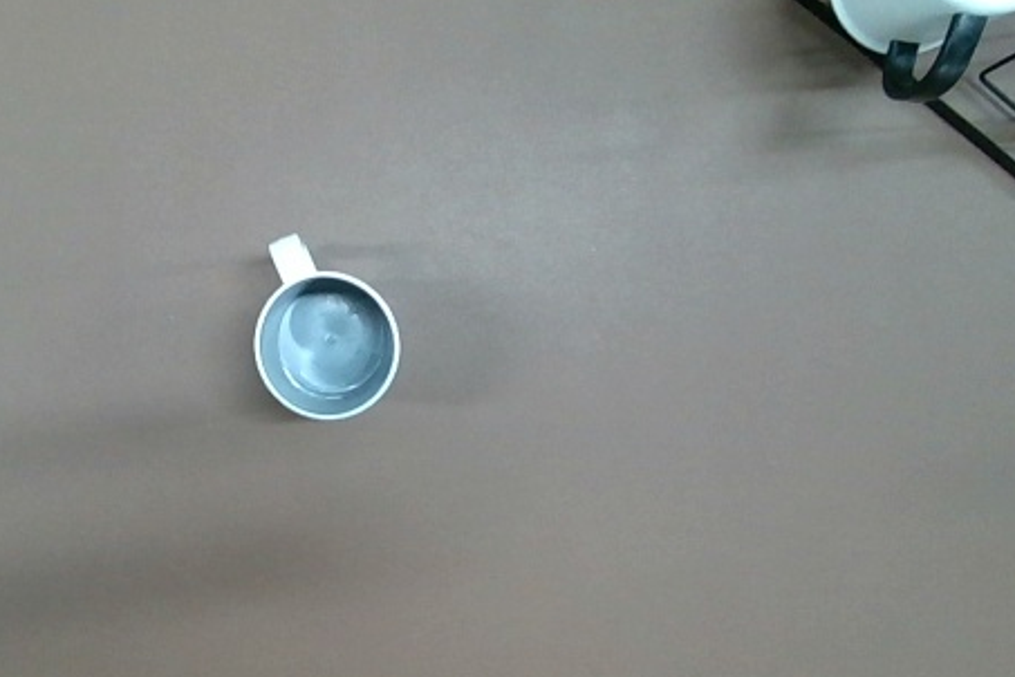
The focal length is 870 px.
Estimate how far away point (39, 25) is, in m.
0.539
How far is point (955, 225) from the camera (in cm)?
57.4
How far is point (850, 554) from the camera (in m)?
0.612
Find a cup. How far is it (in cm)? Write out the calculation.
Pixel: (328, 339)
Endpoints: (315, 418), (338, 275)
Size in pixels = sqrt((338 - 315)^2 + (418 - 275)^2) = 145 px
Actual size ≈ 9.0 cm
Depth = focal length * actual size / size in pixels = 870 * 9.0 / 145 = 54.0 cm
